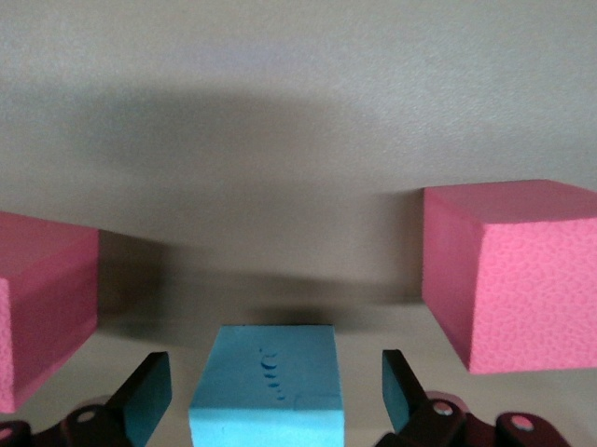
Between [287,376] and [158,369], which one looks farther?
[287,376]

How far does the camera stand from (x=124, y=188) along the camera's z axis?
6.83 inches

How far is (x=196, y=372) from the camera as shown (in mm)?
204

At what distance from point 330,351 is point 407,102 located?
0.396ft

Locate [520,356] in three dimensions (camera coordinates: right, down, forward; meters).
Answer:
(0.080, 0.048, 0.130)

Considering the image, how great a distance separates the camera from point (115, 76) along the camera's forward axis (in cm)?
15.9

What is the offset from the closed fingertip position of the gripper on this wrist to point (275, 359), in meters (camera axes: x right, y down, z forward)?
(-0.001, 0.003, 0.004)

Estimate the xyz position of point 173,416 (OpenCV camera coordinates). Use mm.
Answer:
(-76, 115, 214)

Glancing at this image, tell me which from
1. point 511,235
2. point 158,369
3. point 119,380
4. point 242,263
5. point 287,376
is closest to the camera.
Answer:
point 511,235

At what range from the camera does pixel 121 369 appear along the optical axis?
0.670 ft

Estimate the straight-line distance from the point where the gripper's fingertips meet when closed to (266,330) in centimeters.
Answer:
2.9

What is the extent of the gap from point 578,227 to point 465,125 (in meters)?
0.07

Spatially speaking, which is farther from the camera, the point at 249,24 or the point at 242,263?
the point at 242,263

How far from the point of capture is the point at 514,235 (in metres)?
0.12

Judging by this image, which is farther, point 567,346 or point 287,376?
point 287,376

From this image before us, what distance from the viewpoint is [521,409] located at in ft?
0.69

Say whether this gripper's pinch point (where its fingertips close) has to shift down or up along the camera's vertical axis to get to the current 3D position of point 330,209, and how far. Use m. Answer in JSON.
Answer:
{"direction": "up", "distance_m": 0.067}

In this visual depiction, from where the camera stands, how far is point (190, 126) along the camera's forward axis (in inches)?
6.48

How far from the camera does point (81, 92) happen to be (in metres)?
0.16

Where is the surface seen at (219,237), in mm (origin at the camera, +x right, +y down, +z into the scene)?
(-40, 6, 180)

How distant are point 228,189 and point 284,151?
0.03 m

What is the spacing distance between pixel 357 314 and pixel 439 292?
0.156ft

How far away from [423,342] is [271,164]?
0.413 feet

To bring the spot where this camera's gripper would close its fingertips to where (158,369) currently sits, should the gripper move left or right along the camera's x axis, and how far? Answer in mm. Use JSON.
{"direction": "left", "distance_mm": 44}

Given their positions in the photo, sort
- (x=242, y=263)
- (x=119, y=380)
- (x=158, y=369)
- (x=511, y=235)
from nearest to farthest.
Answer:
(x=511, y=235) < (x=158, y=369) < (x=242, y=263) < (x=119, y=380)

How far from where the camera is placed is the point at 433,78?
15.7cm

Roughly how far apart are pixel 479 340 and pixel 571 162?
101 mm
